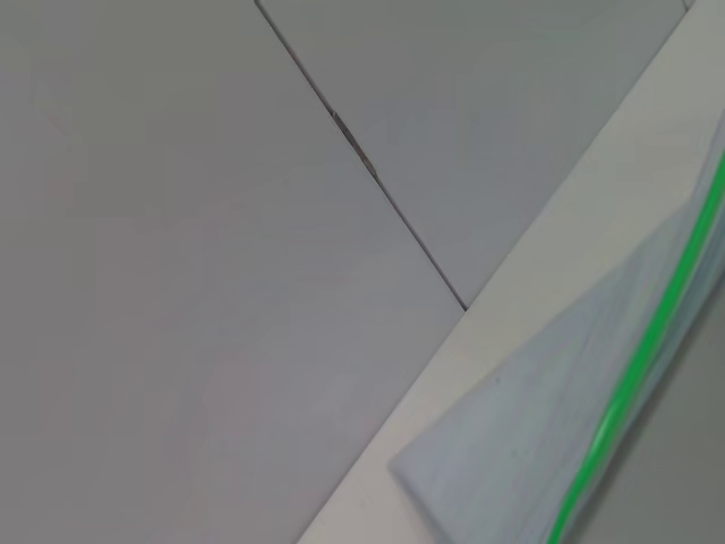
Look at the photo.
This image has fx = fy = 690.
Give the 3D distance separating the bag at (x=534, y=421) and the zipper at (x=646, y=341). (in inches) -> roughly 3.3 in
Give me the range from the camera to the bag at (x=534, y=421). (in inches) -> roughly 16.1 in
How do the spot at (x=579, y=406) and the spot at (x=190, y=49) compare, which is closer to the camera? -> the spot at (x=190, y=49)
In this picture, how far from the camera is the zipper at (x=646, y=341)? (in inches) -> roughly 16.3 in
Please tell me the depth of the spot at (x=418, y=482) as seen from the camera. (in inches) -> roughly 15.8 in
